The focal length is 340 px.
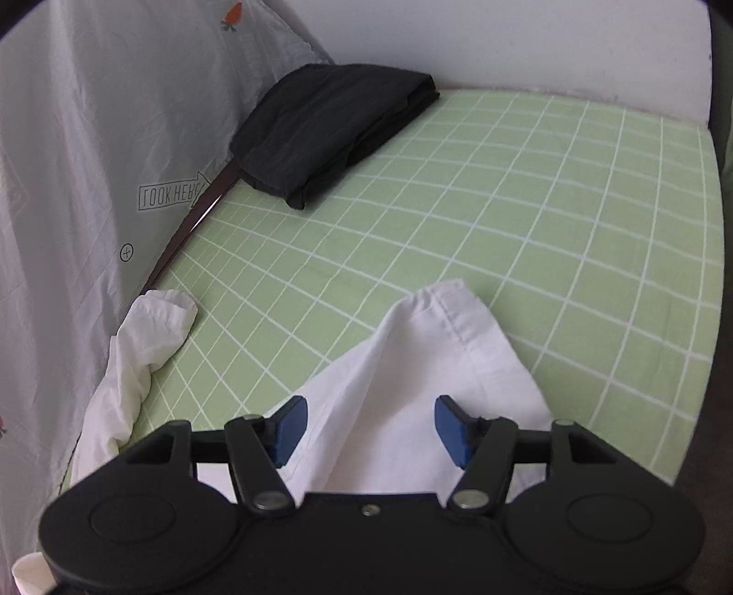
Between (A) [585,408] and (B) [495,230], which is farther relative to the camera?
(B) [495,230]

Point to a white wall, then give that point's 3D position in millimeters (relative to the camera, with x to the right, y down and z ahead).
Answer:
(504, 41), at (165, -349, 299)

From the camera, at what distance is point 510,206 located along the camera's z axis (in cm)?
26.2

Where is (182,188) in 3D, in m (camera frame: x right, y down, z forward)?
(-0.318, -0.217, 0.474)

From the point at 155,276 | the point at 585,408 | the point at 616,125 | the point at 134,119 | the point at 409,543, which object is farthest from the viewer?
the point at 155,276

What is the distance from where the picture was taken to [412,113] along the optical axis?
1.310ft

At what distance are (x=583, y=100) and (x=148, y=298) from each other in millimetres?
593

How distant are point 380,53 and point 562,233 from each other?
435mm

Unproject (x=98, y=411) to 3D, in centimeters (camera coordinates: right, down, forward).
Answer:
(-35.9, 12.2, 32.5)

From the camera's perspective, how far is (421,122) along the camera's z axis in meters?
0.39

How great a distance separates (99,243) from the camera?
1.323 ft

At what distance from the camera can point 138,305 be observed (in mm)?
353

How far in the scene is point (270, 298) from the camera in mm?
340

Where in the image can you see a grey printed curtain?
(92, 137)

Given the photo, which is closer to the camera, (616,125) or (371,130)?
(616,125)

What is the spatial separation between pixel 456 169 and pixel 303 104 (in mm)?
300

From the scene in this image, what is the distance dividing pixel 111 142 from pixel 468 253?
529 mm

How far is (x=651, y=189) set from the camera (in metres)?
0.20

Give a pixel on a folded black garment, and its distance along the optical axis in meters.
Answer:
(334, 123), 0.382 meters

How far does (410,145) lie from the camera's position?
373mm
